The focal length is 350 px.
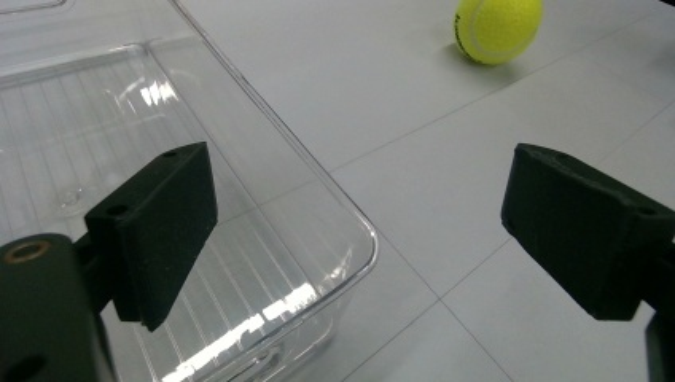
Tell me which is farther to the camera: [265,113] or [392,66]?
[392,66]

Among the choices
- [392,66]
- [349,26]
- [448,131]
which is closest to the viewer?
[448,131]

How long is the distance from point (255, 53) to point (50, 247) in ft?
0.78

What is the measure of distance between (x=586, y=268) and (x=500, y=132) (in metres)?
0.20

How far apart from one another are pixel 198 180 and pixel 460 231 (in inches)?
5.76

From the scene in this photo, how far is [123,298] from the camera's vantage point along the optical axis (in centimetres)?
6.9

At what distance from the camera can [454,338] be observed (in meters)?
0.15

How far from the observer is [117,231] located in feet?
0.20

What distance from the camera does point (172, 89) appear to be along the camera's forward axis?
0.23 m

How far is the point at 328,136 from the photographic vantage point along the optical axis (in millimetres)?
221

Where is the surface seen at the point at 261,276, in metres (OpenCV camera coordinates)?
(-0.035, 0.039, 0.160)

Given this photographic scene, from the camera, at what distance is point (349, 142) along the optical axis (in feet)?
0.72

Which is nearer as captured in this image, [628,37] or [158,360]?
[158,360]

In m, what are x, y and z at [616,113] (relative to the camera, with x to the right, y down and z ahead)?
(0.232, -0.064, 0.284)

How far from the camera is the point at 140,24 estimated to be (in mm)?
276

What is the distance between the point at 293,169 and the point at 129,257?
0.14 metres

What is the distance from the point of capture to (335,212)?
0.19m
